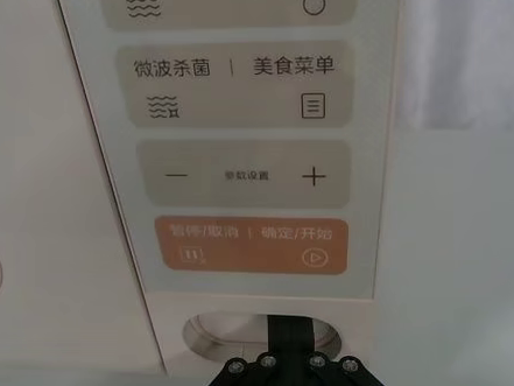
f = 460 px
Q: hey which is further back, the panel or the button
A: the button
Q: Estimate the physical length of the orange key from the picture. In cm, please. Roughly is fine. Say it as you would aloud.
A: six centimetres
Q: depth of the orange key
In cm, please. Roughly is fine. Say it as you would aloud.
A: fourteen centimetres
